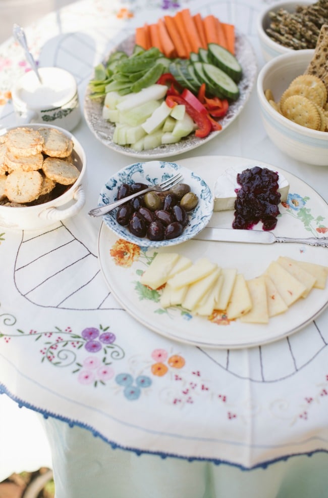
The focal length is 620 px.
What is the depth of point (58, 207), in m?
0.757
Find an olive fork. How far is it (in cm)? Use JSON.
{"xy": [136, 194], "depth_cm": 78.5}
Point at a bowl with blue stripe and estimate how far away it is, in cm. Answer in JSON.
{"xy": [281, 124], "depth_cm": 82.5}
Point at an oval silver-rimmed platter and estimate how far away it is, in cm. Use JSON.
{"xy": [189, 140], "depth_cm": 89.4}
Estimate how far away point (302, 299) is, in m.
0.716
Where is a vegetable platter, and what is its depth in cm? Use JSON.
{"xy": [167, 93], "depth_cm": 93.8}
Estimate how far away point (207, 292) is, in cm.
70.9
